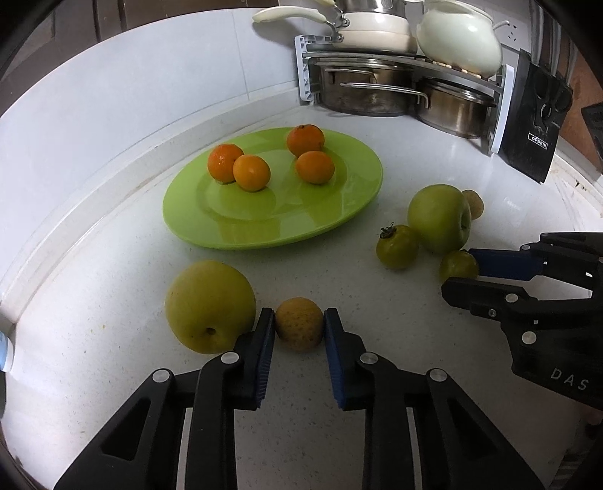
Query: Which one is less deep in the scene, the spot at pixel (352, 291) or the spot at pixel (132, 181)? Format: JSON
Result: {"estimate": "spot at pixel (352, 291)"}
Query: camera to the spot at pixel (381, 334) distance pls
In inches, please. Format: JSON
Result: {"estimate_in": 4.8}
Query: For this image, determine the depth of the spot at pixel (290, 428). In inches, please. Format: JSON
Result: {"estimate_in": 3.6}
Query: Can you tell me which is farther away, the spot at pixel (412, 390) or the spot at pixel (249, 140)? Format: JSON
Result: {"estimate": "spot at pixel (249, 140)"}
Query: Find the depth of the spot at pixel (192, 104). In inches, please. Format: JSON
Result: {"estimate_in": 11.2}
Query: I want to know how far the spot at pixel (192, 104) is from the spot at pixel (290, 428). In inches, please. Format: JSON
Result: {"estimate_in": 16.3}
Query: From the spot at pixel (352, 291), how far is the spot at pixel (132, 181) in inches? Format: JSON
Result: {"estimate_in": 12.9}
